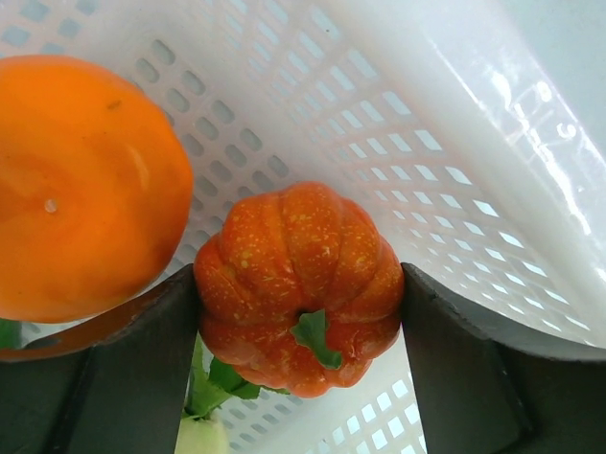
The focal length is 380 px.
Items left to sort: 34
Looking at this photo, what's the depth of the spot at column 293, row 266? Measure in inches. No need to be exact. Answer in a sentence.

From the viewpoint of this photo, the spot at column 293, row 266 is 4 inches away.

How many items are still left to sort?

34 items

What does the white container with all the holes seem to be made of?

It seems to be made of white plastic.

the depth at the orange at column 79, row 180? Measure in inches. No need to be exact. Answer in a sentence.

From where the picture was taken, the orange at column 79, row 180 is about 4 inches away.

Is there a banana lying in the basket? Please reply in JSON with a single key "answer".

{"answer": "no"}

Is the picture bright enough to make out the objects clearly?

Yes, the scene is bright and the objects are easy to make out.

